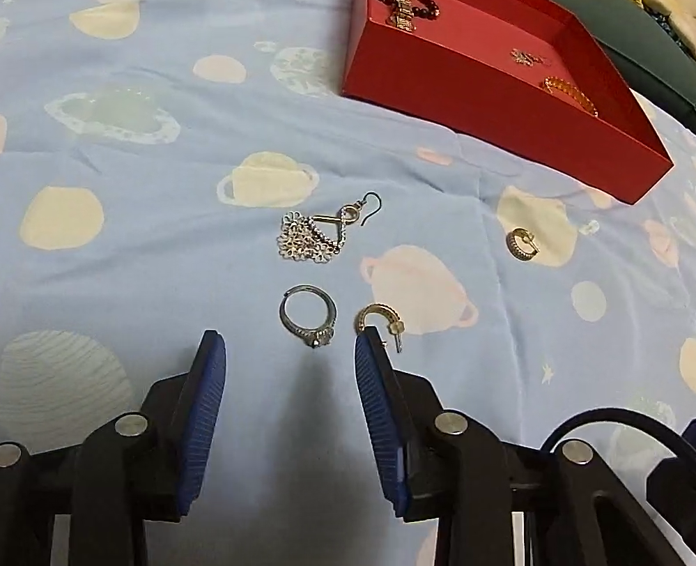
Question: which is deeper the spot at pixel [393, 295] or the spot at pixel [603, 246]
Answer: The spot at pixel [603, 246].

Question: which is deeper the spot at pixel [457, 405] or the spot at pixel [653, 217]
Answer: The spot at pixel [653, 217].

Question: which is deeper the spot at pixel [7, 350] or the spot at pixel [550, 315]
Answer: The spot at pixel [550, 315].

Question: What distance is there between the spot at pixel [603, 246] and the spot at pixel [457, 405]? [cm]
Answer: About 15.4 centimeters.

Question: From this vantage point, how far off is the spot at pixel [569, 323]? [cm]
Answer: About 19.6 centimeters.

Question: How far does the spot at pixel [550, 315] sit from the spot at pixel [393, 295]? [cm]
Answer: About 8.4 centimeters.

